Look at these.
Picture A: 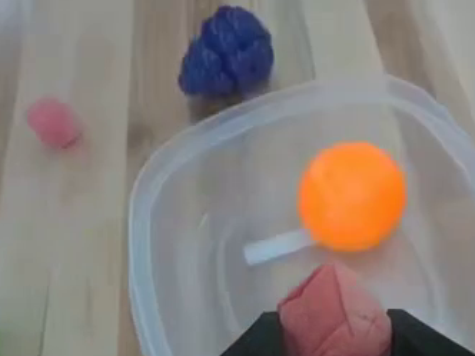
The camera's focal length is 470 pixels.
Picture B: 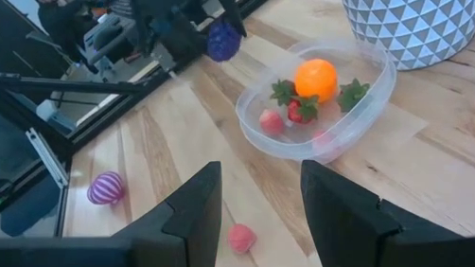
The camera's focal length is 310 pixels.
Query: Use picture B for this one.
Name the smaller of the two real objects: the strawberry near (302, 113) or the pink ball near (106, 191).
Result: strawberry
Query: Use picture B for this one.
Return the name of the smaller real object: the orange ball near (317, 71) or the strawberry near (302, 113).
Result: strawberry
